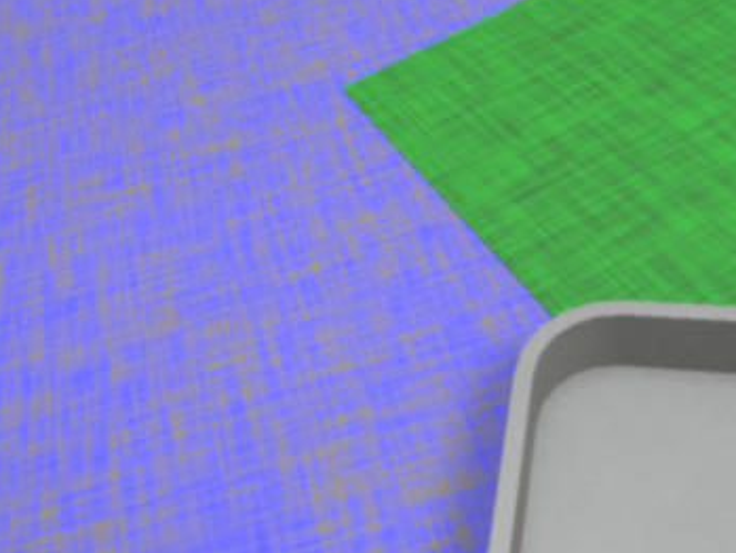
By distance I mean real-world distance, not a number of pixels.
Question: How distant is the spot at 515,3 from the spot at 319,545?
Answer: I get 25.5 centimeters.

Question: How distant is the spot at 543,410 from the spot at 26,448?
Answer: I get 16.3 centimeters.

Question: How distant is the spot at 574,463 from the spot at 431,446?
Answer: I get 4.1 centimeters.

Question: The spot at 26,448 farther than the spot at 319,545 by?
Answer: Something like 4.0 centimeters.

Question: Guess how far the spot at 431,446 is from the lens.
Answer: About 27.2 centimeters from the camera.

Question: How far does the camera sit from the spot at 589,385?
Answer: It's 27.1 centimeters away.

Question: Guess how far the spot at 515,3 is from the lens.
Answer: Close to 40.7 centimeters.

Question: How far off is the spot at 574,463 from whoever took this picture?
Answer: The camera is 25.6 centimeters from the spot at 574,463.

